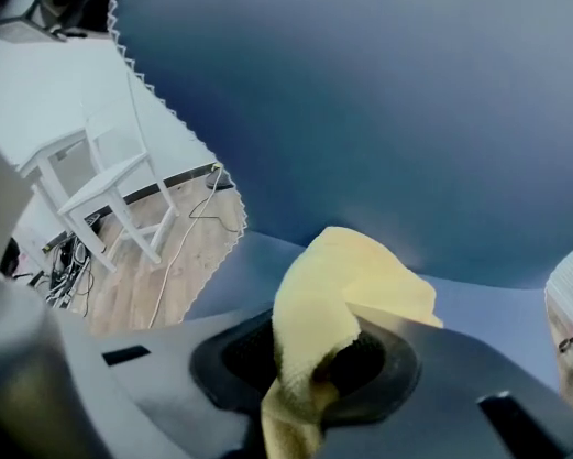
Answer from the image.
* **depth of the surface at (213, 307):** 13 cm.
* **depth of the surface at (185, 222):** 90 cm.
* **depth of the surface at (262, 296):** 13 cm.
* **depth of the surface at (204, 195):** 110 cm.
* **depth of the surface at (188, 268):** 67 cm.
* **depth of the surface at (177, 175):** 128 cm.
